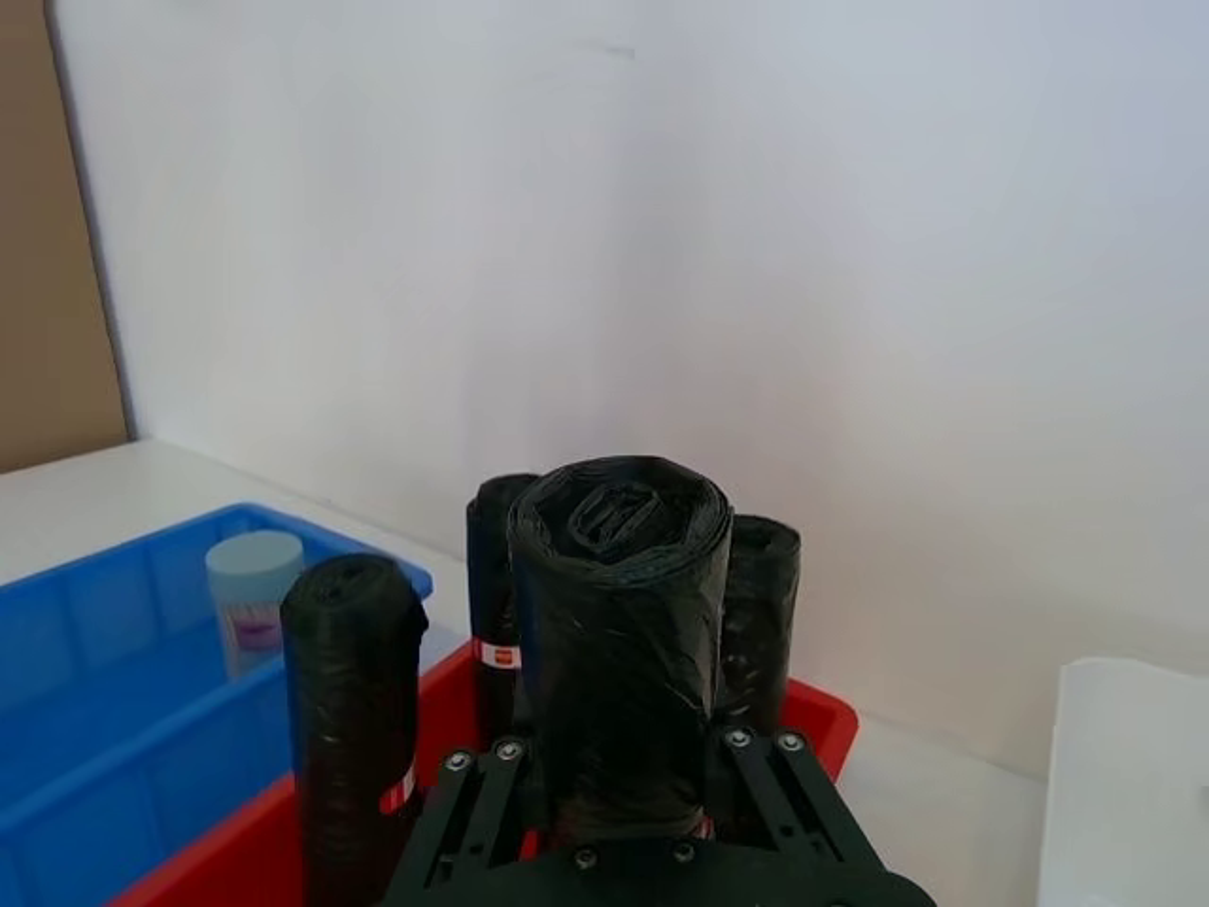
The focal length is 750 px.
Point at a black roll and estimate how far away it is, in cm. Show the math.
Location: (354, 622)
Opposite edges: (291, 735), (415, 726)
Apparent size = √((415 − 291)² + (735 − 726)²) = 124 px
True size ≈ 3.8 cm
Distance from the camera = focal length × true size / apparent size = 750 × 3.8 / 124 = 23.0 cm
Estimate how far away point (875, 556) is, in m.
0.398
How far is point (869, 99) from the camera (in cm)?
33.7
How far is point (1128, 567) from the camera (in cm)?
33.4
